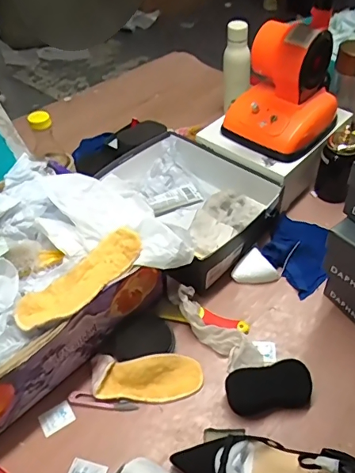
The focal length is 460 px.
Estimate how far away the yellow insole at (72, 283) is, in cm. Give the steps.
Edge pixels: (18, 327), (140, 238)
True size: about 21.5 cm
Size in the image = sqrt((140 - 18)^2 + (327 - 238)^2) = 151 px
Depth = focal length * true size / size in the image = 460 * 21.5 / 151 = 65.5 cm
